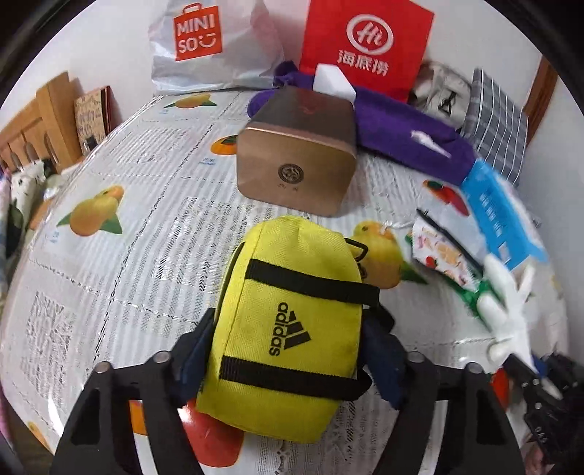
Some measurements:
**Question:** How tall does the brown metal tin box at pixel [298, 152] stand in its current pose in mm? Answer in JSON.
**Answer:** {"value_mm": 63}

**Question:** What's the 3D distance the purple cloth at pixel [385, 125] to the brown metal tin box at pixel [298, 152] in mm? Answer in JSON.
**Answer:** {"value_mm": 278}

